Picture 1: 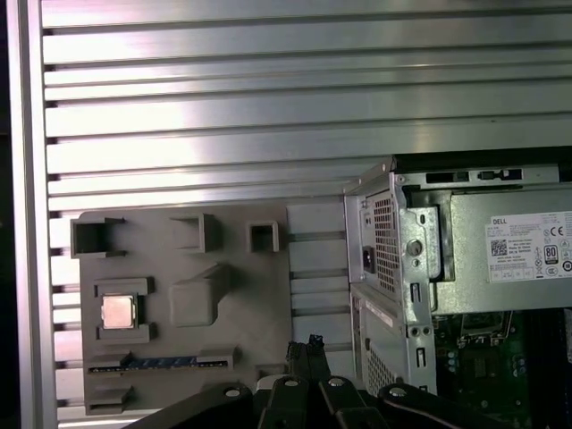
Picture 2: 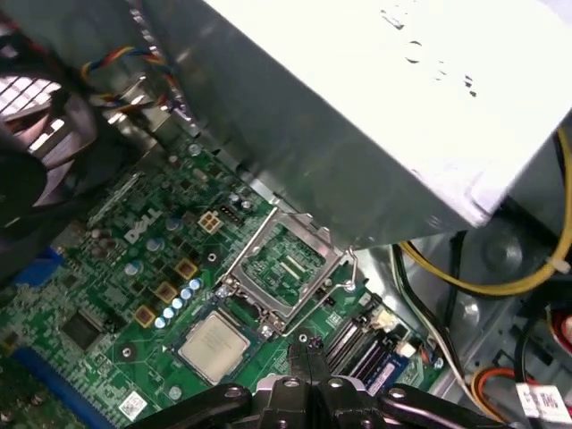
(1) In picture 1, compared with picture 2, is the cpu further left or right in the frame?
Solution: left
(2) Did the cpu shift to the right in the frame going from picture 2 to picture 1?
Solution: no
